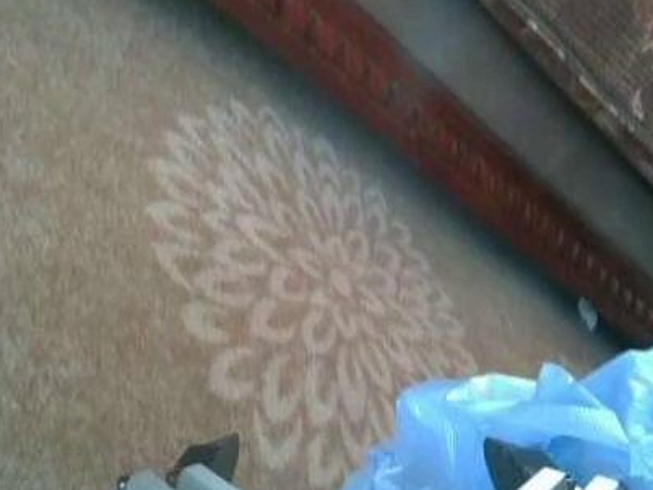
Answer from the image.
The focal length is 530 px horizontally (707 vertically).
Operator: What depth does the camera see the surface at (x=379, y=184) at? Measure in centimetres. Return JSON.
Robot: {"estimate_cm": 81.3}
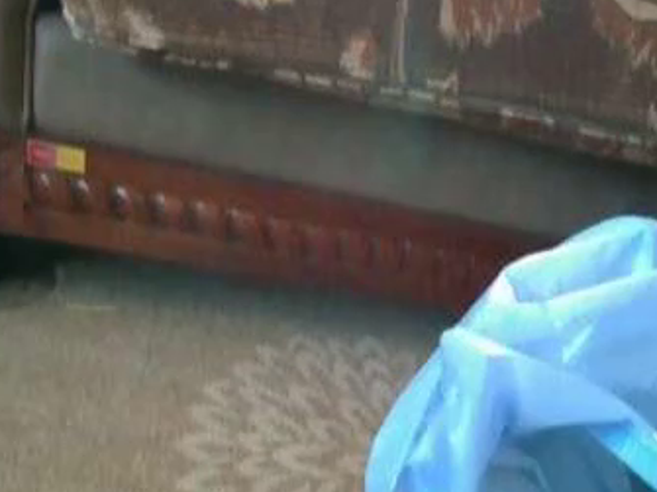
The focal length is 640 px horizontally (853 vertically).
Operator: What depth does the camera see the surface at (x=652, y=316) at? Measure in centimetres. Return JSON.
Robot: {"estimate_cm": 20.9}
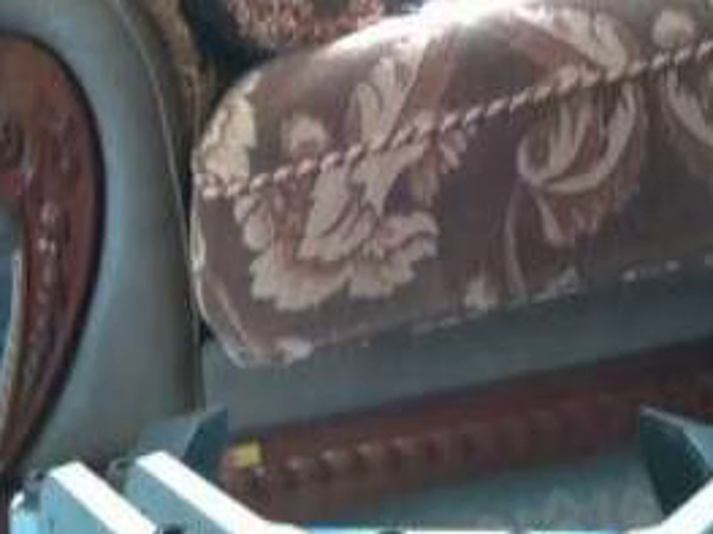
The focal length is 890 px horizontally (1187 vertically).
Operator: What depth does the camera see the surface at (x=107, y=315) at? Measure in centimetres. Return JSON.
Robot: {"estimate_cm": 96.6}
